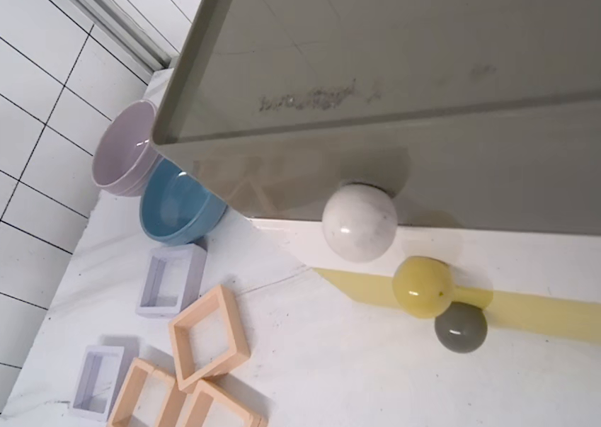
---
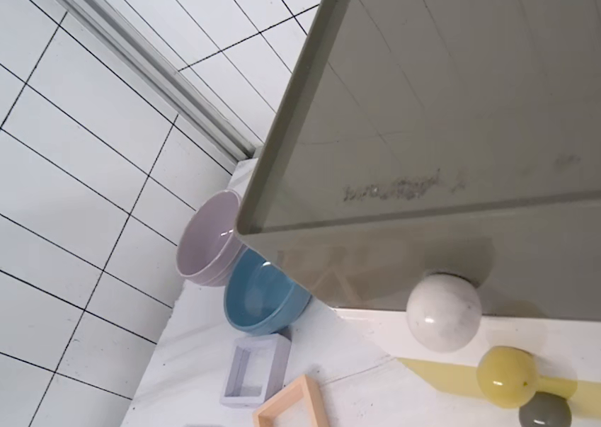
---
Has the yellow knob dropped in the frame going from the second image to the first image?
No.
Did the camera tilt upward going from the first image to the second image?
Yes.
